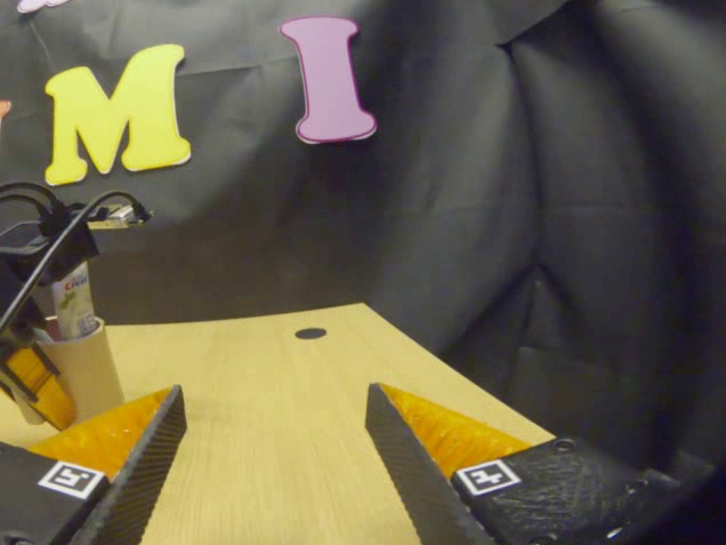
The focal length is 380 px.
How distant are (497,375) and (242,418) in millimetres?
728

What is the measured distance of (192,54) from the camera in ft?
1.93

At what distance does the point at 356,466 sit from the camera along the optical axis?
0.876ft

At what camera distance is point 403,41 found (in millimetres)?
661

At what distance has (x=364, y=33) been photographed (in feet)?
2.08

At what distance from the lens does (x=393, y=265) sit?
30.48 inches

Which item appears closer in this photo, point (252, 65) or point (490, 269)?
point (252, 65)

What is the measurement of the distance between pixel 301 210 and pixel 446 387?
1.559 feet

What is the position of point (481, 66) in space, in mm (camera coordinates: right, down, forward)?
(298, -496, 672)

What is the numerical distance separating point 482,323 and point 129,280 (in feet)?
2.61

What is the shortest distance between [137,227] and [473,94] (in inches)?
31.19

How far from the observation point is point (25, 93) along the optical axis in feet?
1.65

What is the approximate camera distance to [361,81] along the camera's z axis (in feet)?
2.15

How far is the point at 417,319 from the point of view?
80.8 cm

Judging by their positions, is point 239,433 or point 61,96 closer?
point 239,433

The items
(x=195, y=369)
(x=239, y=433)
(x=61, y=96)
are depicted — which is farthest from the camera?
(x=61, y=96)

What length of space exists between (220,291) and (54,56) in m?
0.82

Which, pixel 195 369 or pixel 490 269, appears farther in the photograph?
pixel 490 269

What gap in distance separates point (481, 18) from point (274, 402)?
37.15 inches

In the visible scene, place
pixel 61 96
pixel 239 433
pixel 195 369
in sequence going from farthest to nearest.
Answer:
1. pixel 61 96
2. pixel 195 369
3. pixel 239 433

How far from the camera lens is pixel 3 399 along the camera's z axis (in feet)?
0.89

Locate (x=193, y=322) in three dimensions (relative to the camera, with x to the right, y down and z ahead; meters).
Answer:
(-0.352, 0.130, 0.712)

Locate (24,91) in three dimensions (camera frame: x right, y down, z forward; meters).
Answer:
(-0.821, -0.498, 0.502)
